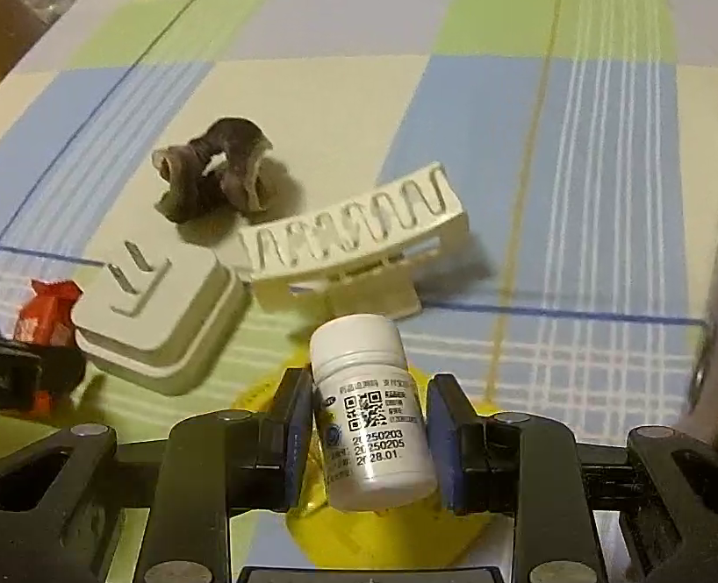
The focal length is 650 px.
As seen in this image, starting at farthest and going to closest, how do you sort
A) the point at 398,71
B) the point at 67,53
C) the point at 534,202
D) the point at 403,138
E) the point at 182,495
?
the point at 67,53
the point at 398,71
the point at 403,138
the point at 534,202
the point at 182,495

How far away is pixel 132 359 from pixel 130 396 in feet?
0.065

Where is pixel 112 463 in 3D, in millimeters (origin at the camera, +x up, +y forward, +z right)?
(-26, 89, -36)

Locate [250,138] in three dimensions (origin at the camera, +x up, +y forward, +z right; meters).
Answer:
(0.071, 0.299, -0.051)

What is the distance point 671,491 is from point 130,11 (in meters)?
0.554

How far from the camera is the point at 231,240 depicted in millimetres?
316

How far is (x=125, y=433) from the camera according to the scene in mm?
262

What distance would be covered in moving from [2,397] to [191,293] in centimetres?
9.8

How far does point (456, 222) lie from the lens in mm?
244

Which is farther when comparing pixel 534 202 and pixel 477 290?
pixel 534 202

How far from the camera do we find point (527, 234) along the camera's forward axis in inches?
11.11

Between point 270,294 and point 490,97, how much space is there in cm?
17.6

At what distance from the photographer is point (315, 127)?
356 mm

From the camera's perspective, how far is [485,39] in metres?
0.376

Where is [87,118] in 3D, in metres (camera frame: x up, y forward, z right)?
(0.115, 0.413, -0.187)

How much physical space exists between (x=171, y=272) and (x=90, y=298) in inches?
1.54

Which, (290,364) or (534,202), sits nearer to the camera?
(290,364)

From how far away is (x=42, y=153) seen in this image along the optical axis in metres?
0.400

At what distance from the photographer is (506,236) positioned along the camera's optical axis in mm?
284

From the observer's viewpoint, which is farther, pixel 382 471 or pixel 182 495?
pixel 382 471

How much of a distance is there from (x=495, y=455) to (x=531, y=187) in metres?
0.219

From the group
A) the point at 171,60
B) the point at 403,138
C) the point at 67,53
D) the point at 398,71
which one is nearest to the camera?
the point at 403,138

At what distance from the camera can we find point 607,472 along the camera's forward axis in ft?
0.283
